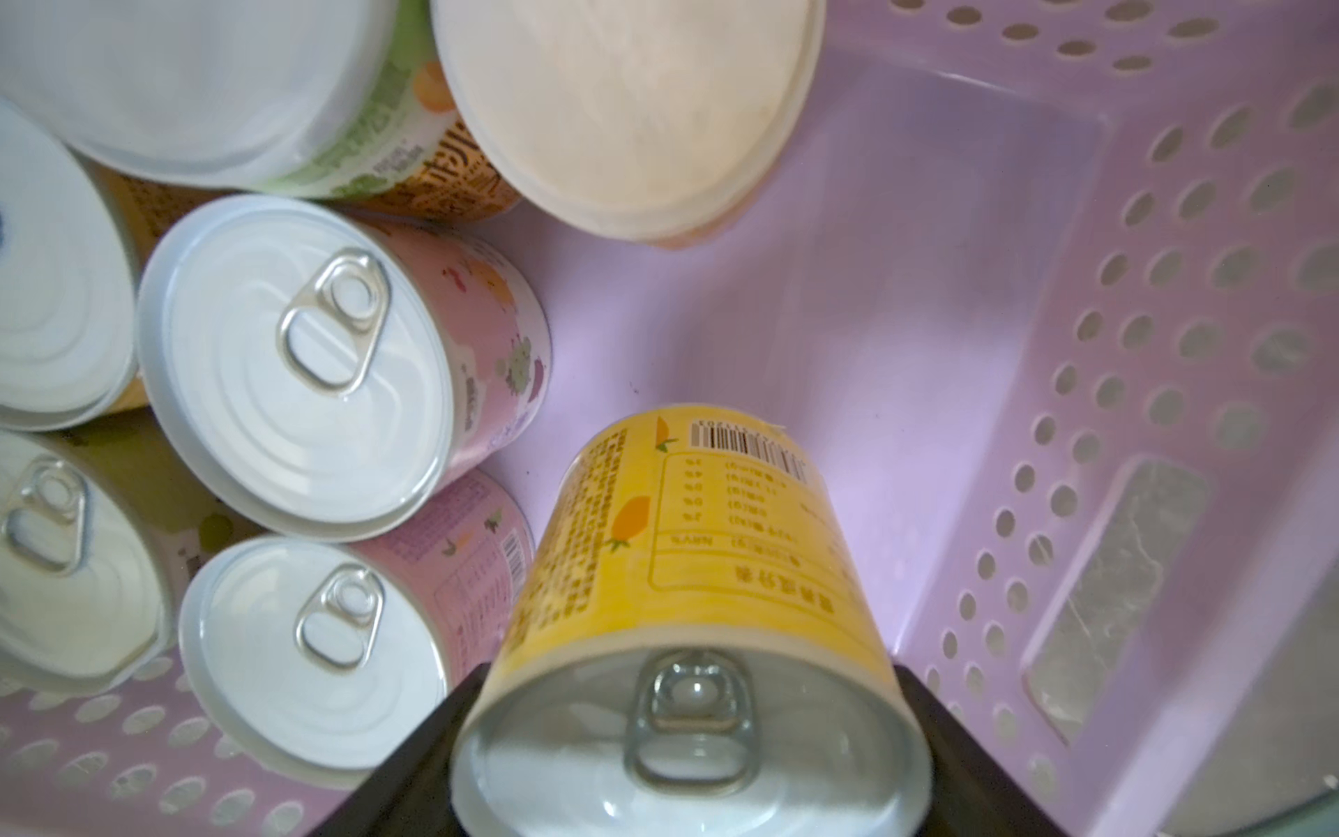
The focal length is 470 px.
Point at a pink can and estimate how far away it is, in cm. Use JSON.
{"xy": [332, 637], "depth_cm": 13.3}
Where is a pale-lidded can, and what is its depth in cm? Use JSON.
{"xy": [346, 353], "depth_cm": 11.2}
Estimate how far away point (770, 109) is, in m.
0.08
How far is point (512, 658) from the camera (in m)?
0.07
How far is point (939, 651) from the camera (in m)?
0.17
